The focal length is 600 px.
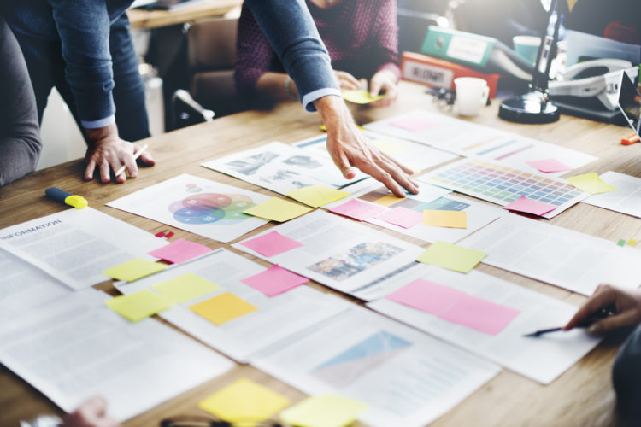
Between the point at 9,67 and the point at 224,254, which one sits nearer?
the point at 224,254

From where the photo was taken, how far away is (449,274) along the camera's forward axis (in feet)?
3.35

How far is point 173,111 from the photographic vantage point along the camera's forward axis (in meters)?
2.50

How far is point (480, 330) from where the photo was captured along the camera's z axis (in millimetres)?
877

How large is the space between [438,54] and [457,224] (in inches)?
44.2

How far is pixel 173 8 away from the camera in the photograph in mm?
3369

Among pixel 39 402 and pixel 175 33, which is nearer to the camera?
pixel 39 402

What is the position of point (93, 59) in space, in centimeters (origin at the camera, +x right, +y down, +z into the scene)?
(-54, -37, 143)

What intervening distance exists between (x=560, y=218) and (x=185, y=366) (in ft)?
2.73

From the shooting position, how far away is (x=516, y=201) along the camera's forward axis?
4.28 ft

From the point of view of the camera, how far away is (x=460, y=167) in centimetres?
149

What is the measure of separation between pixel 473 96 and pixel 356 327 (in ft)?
3.82

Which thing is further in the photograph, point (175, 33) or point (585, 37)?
point (175, 33)

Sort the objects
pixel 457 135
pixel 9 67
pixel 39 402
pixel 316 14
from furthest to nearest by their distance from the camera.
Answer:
pixel 316 14
pixel 457 135
pixel 9 67
pixel 39 402

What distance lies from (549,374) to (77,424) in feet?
1.92

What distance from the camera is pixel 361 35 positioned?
2217mm

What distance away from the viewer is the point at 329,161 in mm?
1529

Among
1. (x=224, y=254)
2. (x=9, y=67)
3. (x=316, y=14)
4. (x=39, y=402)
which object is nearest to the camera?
(x=39, y=402)

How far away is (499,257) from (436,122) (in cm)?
80

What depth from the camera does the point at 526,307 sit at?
93 centimetres

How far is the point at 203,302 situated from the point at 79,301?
20 centimetres

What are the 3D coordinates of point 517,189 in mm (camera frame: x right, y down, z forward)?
(450, -56, 1370)

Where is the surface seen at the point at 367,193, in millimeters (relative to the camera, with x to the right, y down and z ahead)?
(107, -45, 1355)
